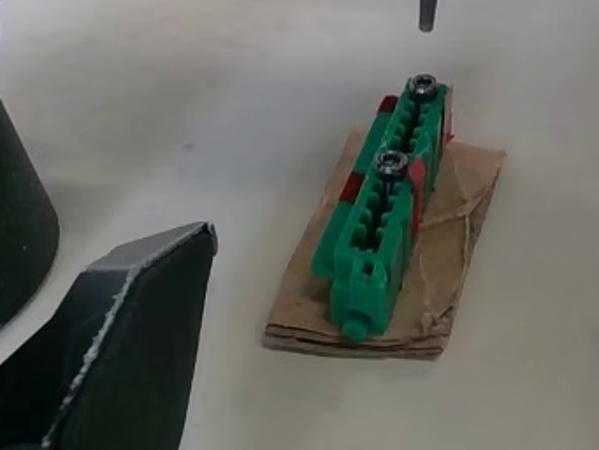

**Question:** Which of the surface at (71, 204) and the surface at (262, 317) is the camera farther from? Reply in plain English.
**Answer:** The surface at (71, 204) is farther.

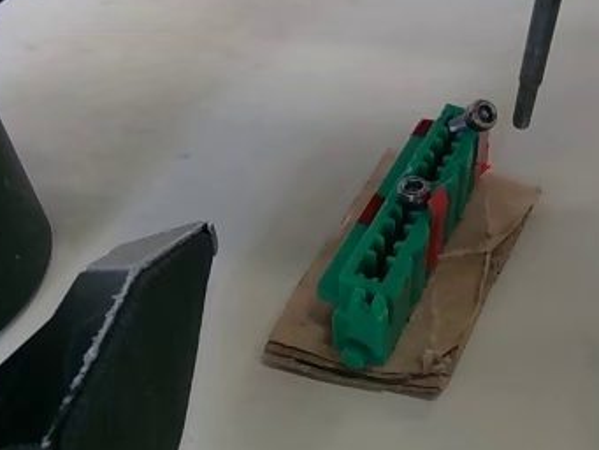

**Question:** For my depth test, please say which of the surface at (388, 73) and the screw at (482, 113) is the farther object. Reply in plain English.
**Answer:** I think the surface at (388, 73).

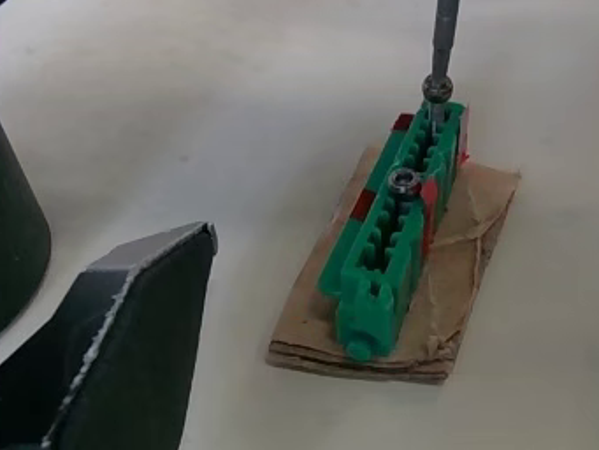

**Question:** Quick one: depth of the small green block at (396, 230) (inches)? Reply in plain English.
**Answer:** 4.1 inches, roughly.

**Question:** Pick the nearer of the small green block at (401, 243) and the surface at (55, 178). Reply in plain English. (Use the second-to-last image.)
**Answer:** That's the small green block at (401, 243).

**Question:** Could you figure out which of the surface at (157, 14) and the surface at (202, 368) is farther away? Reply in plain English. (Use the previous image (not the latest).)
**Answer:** The surface at (157, 14), by depth.

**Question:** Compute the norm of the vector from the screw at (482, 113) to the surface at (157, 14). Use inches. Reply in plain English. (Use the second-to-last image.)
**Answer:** It's about 4.0 inches.

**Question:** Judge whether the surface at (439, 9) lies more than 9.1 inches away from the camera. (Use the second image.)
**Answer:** nope

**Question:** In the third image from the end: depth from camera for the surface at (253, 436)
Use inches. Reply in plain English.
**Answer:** 3.9 inches from the camera.

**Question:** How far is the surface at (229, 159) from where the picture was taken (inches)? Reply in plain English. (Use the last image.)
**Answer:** Maybe 5.6 inches.

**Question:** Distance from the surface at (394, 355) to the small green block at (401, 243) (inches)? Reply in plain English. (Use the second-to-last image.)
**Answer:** Roughly 0.7 inches in a straight line.

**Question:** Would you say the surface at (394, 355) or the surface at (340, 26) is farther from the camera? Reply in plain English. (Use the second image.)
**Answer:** The farther one is the surface at (340, 26).

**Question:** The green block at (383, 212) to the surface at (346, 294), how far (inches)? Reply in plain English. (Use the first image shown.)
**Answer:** Close to 0.6 inches.

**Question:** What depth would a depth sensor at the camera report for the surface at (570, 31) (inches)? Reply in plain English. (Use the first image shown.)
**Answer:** I'd estimate 6.4 inches.

